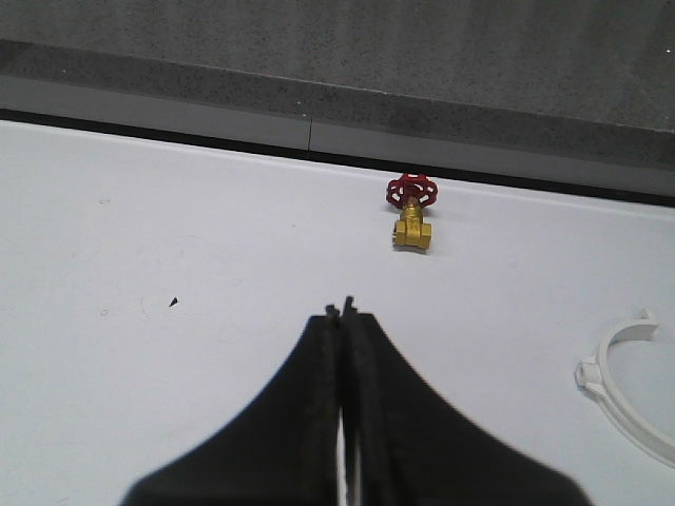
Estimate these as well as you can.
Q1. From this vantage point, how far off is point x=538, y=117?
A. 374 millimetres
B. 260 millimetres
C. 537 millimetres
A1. C. 537 millimetres

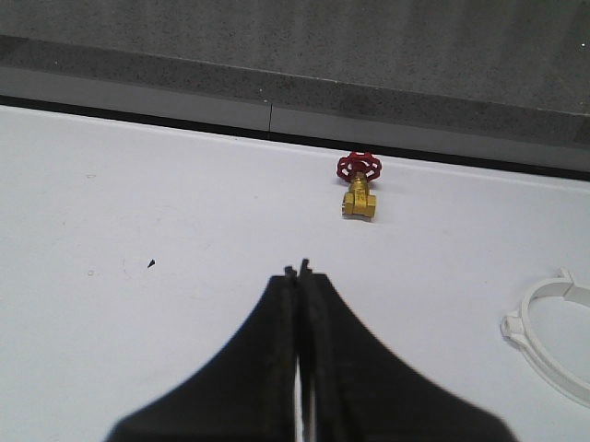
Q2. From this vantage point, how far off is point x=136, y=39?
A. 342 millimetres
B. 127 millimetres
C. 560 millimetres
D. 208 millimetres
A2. C. 560 millimetres

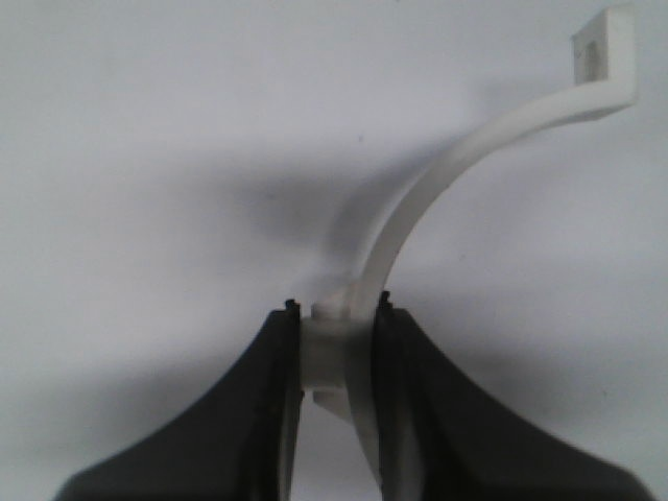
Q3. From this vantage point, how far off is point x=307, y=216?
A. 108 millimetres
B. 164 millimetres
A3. B. 164 millimetres

